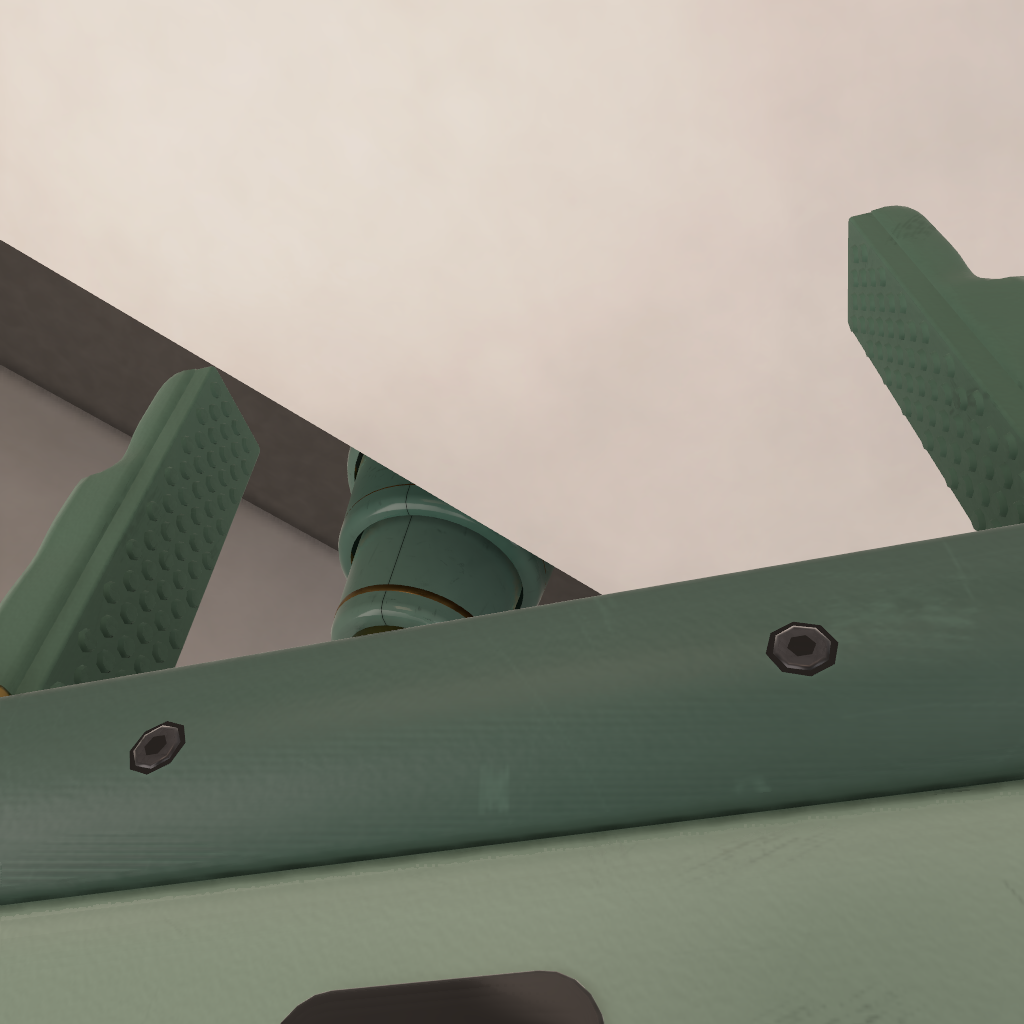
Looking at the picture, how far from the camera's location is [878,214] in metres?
0.131

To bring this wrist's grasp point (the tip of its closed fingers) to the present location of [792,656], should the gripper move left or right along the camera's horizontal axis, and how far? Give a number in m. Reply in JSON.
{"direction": "right", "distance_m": 0.017}

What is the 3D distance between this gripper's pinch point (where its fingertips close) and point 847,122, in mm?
317

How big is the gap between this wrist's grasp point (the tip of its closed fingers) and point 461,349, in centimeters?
37.6

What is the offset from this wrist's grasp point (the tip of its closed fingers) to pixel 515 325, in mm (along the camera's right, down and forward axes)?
(0, -80, 347)

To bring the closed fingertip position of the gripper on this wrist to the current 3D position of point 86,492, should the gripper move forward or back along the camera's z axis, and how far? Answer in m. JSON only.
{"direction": "back", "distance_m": 0.023}

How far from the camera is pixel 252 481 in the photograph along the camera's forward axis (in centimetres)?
191.9

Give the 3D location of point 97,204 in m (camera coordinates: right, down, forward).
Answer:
(-0.246, -0.183, 0.499)

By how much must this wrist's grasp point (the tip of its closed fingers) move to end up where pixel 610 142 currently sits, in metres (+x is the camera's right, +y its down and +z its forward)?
(0.046, -0.152, 0.263)

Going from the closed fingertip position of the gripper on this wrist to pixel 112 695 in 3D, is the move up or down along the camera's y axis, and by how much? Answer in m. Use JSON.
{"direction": "down", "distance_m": 0.046}

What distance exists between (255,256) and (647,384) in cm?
24.7

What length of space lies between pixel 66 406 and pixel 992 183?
190.0 cm

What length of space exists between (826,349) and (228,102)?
1.138ft

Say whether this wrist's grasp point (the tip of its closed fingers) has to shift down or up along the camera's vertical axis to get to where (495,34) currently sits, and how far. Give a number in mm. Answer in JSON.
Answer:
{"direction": "up", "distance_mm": 192}

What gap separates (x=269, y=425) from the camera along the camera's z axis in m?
1.783

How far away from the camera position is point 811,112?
38.5 centimetres

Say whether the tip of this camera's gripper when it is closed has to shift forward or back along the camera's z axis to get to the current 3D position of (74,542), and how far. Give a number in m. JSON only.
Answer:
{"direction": "back", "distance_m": 0.032}

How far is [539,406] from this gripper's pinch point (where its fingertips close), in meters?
0.387

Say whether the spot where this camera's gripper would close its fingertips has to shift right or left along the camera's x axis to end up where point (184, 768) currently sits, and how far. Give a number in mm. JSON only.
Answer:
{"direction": "left", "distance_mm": 28}

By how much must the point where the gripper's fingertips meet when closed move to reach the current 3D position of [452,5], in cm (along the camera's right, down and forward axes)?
(-3.0, -20.3, 23.6)
